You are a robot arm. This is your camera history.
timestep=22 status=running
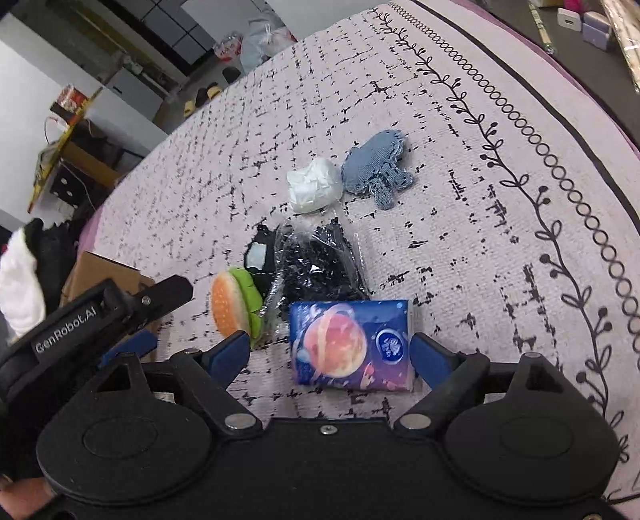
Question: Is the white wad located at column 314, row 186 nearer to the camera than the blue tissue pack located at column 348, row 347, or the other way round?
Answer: blue tissue pack

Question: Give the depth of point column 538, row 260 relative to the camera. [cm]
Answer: 13.6

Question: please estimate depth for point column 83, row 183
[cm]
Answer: 108.5

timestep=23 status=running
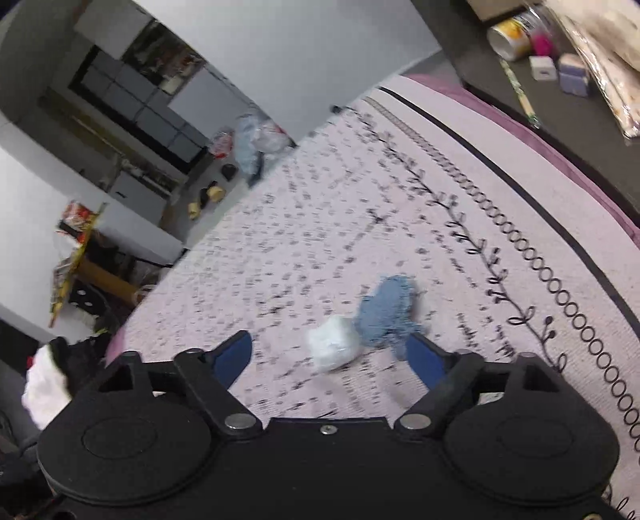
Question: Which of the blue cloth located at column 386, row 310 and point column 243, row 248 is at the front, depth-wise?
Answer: blue cloth located at column 386, row 310

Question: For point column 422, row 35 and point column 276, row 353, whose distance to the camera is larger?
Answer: point column 422, row 35

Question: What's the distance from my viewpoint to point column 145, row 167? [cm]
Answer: 267.1

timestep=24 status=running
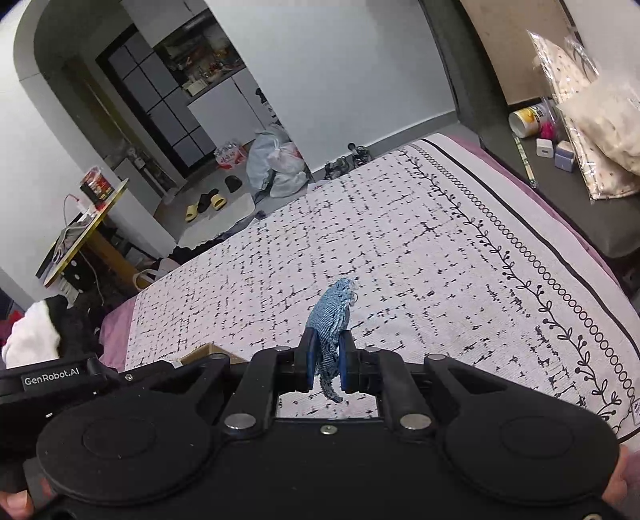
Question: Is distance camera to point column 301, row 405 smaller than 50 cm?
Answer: Yes

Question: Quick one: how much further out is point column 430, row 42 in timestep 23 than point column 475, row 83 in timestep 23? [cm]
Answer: 73.8

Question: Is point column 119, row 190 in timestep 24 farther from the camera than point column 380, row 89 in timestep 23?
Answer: Yes

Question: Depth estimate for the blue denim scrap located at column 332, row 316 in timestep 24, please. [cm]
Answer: 13.0

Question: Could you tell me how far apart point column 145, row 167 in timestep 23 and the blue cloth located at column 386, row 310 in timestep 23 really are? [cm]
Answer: 335.4

